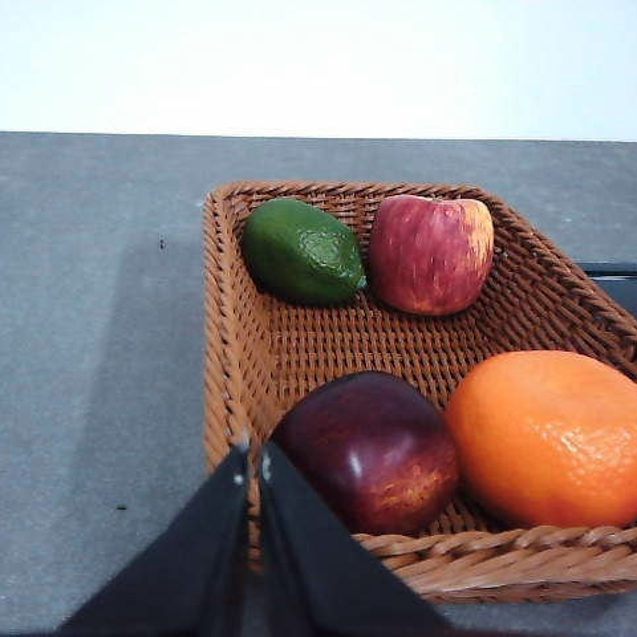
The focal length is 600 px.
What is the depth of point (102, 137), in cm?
68.1
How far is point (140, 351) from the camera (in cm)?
34.9
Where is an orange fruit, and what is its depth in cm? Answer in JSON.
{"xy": [563, 441], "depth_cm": 20.6}
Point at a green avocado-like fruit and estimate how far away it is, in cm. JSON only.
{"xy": [300, 251], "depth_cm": 34.8}
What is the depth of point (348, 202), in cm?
41.0
